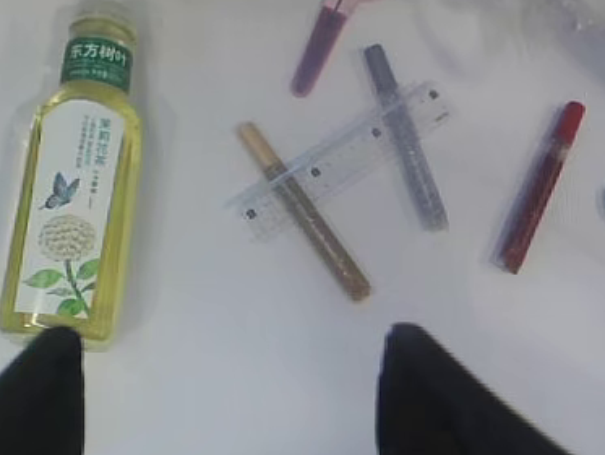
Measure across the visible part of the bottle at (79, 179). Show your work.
True size ≈ 6.3 cm
Endpoints: (24, 170), (137, 190)
Apparent size = sqrt((137 - 24)^2 + (190 - 170)^2) = 115 px
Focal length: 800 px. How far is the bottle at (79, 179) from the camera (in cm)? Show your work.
Depth = focal length * true size / apparent size = 800 * 6.3 / 115 = 43.8 cm
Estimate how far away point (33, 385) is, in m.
0.097
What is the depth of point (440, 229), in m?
0.506
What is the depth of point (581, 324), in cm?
49.9
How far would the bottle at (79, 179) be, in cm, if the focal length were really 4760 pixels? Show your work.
Depth = focal length * true size / apparent size = 4760 * 6.3 / 115 = 260.8 cm
